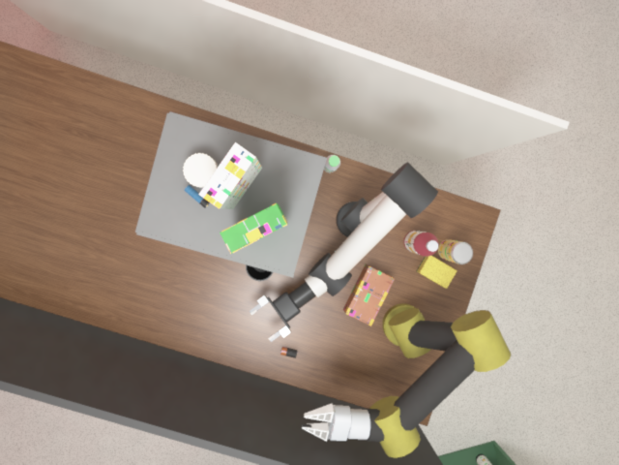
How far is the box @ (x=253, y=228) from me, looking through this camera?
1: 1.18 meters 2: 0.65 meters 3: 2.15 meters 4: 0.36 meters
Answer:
2
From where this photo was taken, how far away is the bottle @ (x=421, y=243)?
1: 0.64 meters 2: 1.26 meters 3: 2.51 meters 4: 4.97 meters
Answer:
2
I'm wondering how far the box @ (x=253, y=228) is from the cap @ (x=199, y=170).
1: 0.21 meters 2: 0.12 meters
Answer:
1
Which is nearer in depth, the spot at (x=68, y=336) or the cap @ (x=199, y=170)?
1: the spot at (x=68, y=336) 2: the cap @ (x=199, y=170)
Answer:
2
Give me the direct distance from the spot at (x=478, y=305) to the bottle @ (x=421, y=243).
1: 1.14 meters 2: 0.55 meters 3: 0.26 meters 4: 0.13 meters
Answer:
1
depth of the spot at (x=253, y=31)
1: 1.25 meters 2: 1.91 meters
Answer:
1
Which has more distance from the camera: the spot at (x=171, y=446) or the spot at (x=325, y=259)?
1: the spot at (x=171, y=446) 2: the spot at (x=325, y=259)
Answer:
1
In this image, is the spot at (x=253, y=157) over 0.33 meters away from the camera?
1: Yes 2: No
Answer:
1
